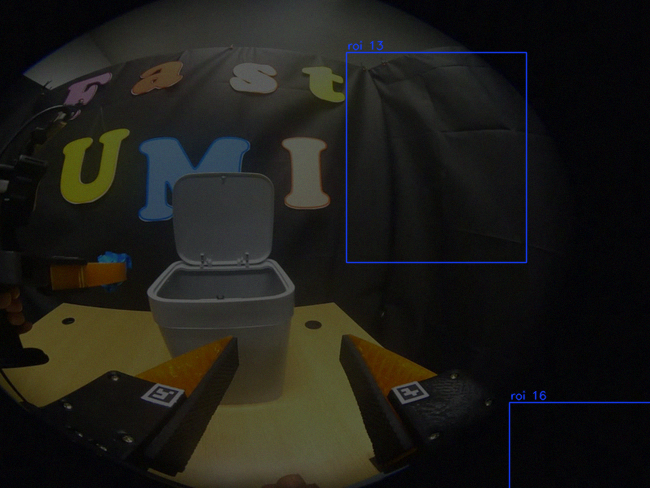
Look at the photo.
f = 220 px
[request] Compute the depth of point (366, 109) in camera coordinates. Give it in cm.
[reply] 78.2 cm.
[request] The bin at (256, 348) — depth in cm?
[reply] 25.7 cm.
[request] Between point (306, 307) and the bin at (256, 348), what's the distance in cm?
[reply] 54.3 cm.
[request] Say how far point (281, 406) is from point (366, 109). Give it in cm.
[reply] 117.5 cm.
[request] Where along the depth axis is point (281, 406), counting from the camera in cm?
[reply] 30.1 cm.
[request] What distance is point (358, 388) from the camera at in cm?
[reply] 9.4 cm.
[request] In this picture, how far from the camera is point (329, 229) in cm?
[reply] 80.4 cm.
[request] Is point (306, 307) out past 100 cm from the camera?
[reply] No.
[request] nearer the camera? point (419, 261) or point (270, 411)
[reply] Point (270, 411).
